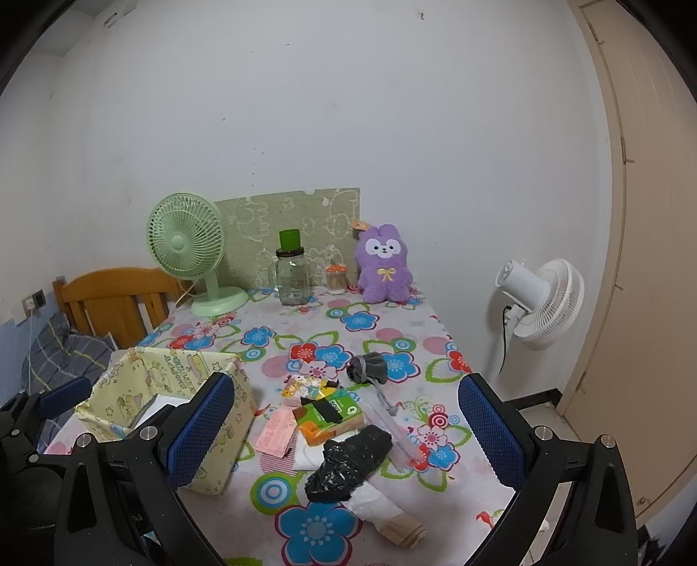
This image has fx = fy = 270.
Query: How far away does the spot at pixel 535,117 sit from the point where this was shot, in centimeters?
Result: Maybe 58.5 centimeters.
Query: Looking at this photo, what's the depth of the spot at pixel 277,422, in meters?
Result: Estimated at 0.315 meters.
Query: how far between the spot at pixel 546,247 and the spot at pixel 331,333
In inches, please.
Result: About 32.5 inches, straight-line.
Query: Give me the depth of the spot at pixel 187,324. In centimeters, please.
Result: Estimated at 60.2 centimeters.
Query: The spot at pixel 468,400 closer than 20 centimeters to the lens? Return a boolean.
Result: true
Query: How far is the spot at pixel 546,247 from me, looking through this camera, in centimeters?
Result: Its depth is about 76.2 centimeters.
